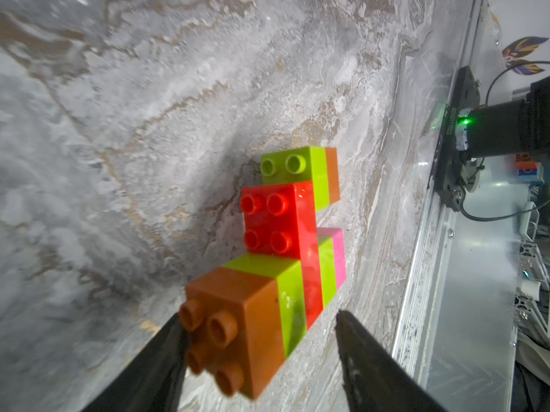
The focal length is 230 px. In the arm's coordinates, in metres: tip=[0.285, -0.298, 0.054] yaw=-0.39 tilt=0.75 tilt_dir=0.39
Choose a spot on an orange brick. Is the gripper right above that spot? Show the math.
Orange brick: at (242, 314)
Spot straight below the gripper: (264, 325)
Offset right in the picture ≈ -0.019 m
Offset up in the picture ≈ 0.015 m
Picture right, in the arm's axes = (cos(yaw), sin(yaw)) = (cos(-0.39), sin(-0.39)) = (0.925, -0.380)
Picture up, in the arm's axes = (-sin(yaw), cos(yaw)) = (0.380, 0.925)
Move = offset right × picture right + offset up × picture up = -0.019 × (0.925, -0.380) + 0.015 × (0.380, 0.925) = (-0.012, 0.021) m
New position = tip + move = (0.285, -0.298) + (-0.012, 0.021) = (0.273, -0.277) m
Length of the move = √((-0.012)² + 0.021²) = 0.024 m
Lined up (within 0.02 m)? 0.024 ≥ 0.02, so no
